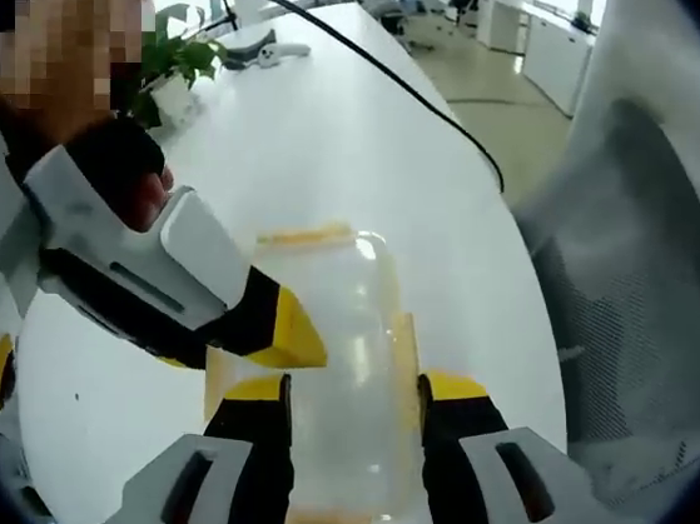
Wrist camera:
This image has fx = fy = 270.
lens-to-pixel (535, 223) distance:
218 mm
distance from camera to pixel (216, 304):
66 mm
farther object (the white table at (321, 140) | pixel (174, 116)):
pixel (174, 116)
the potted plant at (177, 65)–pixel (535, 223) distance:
650 mm
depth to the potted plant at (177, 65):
333 mm
